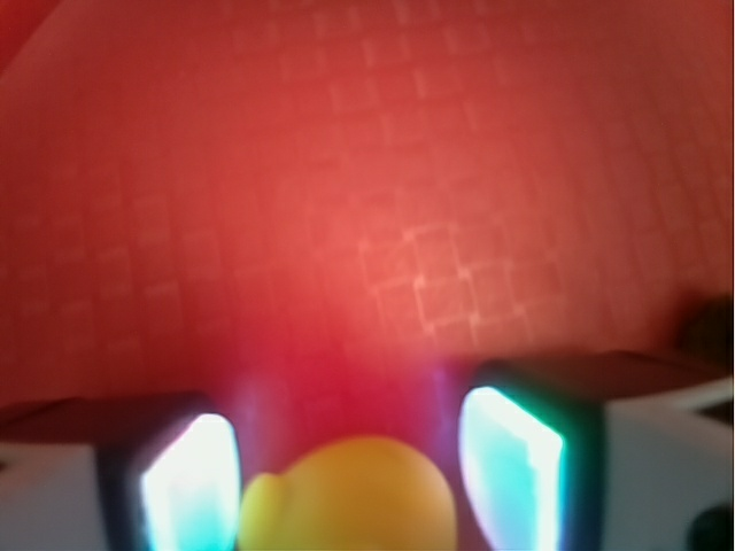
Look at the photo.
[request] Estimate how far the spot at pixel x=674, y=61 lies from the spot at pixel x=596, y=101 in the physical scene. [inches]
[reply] Roughly 1.1 inches.
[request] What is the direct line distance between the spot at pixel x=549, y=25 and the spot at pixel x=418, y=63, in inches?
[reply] Roughly 1.4 inches in a straight line.
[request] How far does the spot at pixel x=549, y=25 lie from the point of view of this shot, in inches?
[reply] About 3.5 inches.
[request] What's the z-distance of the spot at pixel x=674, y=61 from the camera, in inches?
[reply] Estimated at 3.4 inches.
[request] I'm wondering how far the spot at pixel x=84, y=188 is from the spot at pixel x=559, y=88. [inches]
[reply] Estimated: 4.6 inches.
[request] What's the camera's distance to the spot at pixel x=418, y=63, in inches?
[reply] The spot at pixel x=418, y=63 sits about 3.5 inches away.
